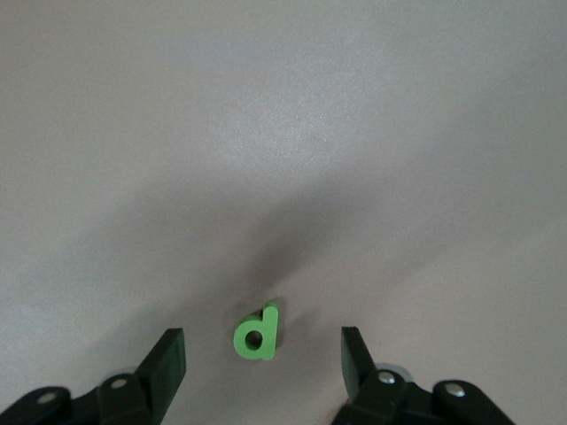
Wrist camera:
The gap between the jaw tips and the green letter located at (258, 333) is about 4.1 cm.
